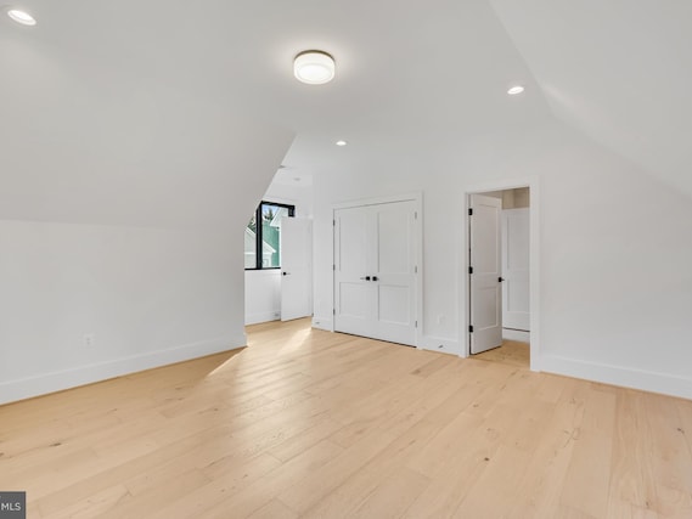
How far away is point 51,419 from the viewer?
2.43 meters

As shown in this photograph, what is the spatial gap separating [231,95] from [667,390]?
14.5ft

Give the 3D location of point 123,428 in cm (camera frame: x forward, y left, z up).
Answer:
(232, 159, -121)

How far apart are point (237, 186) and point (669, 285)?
4208 millimetres

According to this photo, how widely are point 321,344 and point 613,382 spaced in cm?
310

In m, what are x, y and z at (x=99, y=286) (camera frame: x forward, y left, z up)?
(3.23, 2.47, -0.27)

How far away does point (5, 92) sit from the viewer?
206 cm

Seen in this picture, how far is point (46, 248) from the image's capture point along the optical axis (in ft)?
9.59

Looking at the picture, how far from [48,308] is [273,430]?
240cm

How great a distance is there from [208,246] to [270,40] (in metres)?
2.70

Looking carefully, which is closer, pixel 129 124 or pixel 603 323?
pixel 129 124

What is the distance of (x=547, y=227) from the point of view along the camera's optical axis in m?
3.51

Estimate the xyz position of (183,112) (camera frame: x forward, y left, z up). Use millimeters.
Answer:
(2752, 1373, 1236)

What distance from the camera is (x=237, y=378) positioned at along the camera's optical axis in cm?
329

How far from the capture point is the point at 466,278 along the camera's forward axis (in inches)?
160

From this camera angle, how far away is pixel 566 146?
11.2 feet

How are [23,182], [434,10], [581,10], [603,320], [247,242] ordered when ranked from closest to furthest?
[581,10] → [434,10] → [23,182] → [603,320] → [247,242]

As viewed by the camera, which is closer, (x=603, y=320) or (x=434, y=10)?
(x=434, y=10)

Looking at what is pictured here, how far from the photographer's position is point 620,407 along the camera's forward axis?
2757 millimetres

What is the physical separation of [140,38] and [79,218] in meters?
1.94

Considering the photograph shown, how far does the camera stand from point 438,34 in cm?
204

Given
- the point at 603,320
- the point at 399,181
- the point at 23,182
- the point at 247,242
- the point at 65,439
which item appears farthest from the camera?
the point at 247,242
